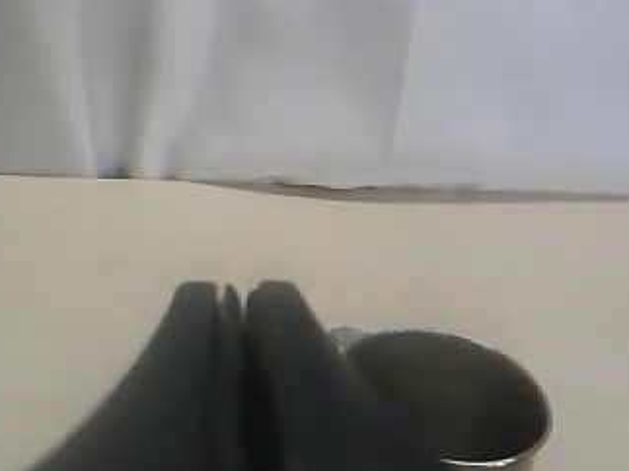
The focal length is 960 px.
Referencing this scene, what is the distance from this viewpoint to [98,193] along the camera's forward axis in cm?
69.0

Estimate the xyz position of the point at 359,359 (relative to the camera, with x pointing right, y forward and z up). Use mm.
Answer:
(18, 413, -51)

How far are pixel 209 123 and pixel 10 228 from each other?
0.164m

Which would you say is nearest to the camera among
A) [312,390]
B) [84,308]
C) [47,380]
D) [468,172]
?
[312,390]

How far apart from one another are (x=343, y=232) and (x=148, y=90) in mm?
174

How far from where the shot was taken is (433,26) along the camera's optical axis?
680mm

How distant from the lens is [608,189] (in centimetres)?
76.9

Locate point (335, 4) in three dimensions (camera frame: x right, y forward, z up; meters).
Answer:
(0.015, 0.663, 0.162)

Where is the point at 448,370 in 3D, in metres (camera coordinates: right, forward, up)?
(0.057, 0.423, -0.057)

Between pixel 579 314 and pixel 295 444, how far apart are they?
0.557m

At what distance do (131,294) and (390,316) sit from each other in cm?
15.5

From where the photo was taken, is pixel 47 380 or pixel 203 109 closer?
pixel 47 380

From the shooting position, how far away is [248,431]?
10.2 cm

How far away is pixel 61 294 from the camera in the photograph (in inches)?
22.20

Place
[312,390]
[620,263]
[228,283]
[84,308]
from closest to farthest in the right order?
[312,390] → [84,308] → [228,283] → [620,263]

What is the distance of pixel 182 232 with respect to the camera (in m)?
0.649

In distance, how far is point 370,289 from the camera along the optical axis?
610 mm

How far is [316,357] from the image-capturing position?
0.316 ft

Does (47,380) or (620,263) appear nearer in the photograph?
(47,380)

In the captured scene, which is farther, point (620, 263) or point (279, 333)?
point (620, 263)

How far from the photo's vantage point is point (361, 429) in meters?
0.084

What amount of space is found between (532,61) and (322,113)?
0.520 ft

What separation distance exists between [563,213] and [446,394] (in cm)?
35.2
